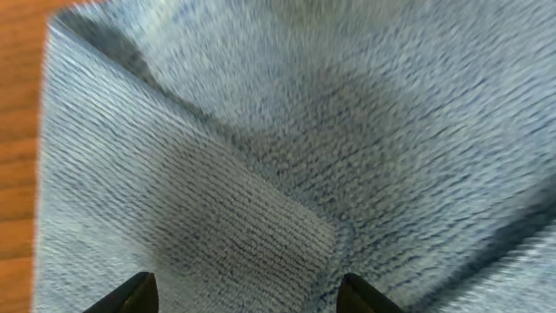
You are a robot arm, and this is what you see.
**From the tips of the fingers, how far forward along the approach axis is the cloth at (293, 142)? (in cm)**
3.4 cm

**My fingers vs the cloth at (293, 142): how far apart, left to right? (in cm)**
1.8 cm right

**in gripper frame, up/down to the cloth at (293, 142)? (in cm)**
3.4 cm up

